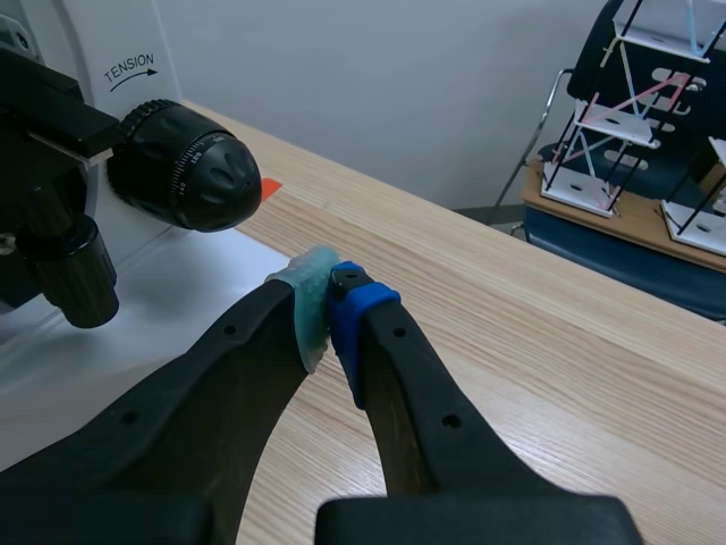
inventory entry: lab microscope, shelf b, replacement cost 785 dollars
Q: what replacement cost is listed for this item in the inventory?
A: the listed replacement cost is 785 dollars.
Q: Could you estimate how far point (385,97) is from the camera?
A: 112.8 cm.
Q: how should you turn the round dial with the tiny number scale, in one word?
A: gently
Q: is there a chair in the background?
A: yes, there's a dark blue chair behind the table.
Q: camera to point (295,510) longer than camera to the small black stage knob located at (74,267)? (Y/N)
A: Y.
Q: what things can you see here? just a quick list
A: microscope, gripper fingers, wood-grain table, chair, white-tiered stick towers
